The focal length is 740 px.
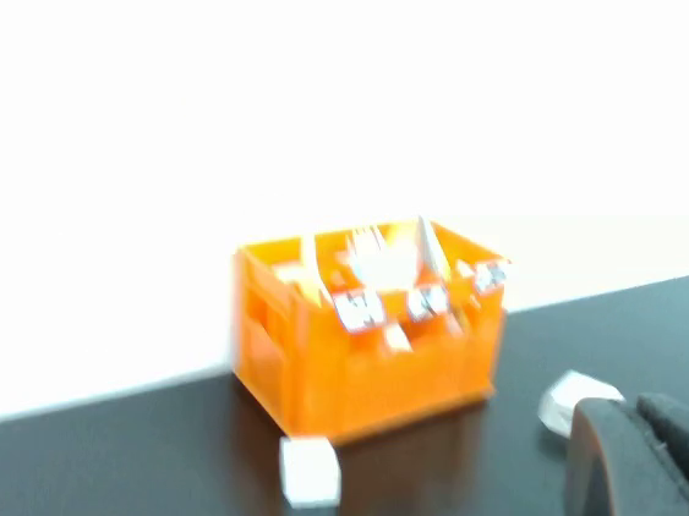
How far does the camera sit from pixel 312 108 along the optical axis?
618 mm

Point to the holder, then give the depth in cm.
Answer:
(355, 366), 57.4 cm

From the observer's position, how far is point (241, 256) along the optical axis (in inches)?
24.53

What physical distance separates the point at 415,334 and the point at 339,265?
0.092 meters

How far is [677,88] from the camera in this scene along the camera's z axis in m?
0.825

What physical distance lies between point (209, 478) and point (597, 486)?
0.484 metres

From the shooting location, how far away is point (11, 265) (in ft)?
1.835

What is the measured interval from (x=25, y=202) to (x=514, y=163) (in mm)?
459

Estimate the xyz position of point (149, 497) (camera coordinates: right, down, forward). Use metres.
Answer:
(-0.137, 0.169, 0.521)

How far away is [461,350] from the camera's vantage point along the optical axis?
2.080 feet

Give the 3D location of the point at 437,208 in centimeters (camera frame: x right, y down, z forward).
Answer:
(9.1, -4.9, 72.3)

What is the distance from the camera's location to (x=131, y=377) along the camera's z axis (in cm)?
64.1

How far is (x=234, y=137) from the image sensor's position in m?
0.596

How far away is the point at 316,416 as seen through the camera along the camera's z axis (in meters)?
0.574

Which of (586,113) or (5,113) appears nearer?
(5,113)

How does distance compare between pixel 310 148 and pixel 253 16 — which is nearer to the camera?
pixel 253 16

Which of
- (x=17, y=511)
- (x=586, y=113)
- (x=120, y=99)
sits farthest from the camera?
(x=586, y=113)

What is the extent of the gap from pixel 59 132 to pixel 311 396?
26.9 centimetres
